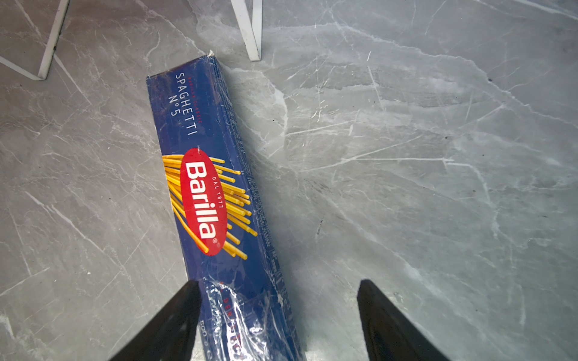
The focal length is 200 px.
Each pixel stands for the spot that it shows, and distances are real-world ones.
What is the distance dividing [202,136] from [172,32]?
175 mm

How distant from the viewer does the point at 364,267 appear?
17.4 centimetres

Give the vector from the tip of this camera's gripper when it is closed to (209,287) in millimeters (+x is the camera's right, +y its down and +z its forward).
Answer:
(-50, 24, 48)

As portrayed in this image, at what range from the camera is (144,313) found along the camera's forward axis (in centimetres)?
18.5

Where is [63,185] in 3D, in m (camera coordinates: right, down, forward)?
(-0.242, 0.012, 0.224)

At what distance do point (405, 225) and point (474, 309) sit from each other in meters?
0.074

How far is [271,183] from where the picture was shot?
0.654ft

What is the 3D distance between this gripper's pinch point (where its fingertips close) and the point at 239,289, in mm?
59

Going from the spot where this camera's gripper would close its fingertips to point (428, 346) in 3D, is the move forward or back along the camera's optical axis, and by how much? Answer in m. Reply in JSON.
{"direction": "back", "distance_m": 0.034}

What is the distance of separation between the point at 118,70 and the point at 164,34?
0.072 metres

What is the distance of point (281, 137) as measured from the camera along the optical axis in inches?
8.22

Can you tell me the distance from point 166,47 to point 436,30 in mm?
310

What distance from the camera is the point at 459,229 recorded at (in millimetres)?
172

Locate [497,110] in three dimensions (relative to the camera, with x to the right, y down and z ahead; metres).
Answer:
(0.203, -0.056, 0.191)

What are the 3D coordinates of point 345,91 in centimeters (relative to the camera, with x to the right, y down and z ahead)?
(6.6, -8.2, 21.3)

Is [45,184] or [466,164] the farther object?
[45,184]

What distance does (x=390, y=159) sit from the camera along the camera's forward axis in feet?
0.629

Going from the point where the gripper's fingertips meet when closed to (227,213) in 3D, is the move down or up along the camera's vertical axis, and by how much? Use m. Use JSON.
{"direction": "up", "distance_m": 0.023}

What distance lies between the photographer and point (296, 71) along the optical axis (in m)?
0.225

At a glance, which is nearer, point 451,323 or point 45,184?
point 451,323

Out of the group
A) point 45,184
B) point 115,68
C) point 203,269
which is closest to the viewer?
point 203,269

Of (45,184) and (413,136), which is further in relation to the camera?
(45,184)

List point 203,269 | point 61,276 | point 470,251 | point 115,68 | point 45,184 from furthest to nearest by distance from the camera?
point 115,68, point 45,184, point 61,276, point 470,251, point 203,269

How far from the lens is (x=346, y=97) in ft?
0.692

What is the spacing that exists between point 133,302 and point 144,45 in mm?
277

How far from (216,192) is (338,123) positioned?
13.2 centimetres

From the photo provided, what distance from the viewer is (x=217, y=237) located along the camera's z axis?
150mm
